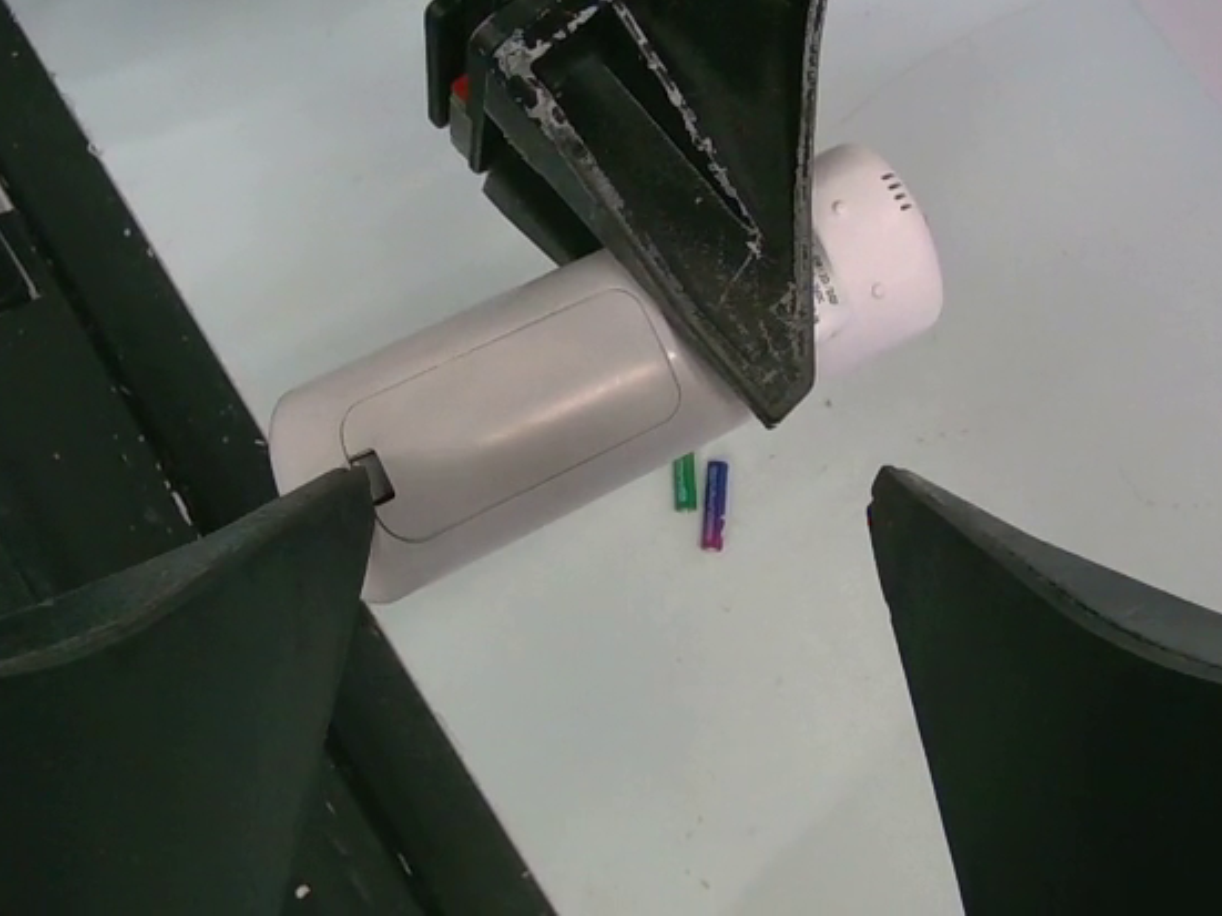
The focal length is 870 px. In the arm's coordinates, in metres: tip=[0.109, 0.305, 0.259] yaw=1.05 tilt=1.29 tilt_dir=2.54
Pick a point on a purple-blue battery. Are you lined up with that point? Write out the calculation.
Purple-blue battery: at (715, 495)
Spot straight below the gripper: (589, 517)
Error right in the image ≈ 0.110 m
Error up in the image ≈ 0.070 m
Image right, in the arm's axes = (cos(yaw), sin(yaw)) = (cos(1.05), sin(1.05)) = (0.498, 0.867)
Image up, in the arm's axes = (-sin(yaw), cos(yaw)) = (-0.867, 0.498)
Move = error right × image right + error up × image up = 0.110 × (0.498, 0.867) + 0.070 × (-0.867, 0.498) = (-0.006, 0.130) m
Goal = tip + move = (0.109, 0.305) + (-0.006, 0.130) = (0.103, 0.435) m
Distance to move = √((-0.006)² + 0.130²) = 0.130 m
Lined up (within 0.02 m)? 0.130 ≥ 0.02, so no
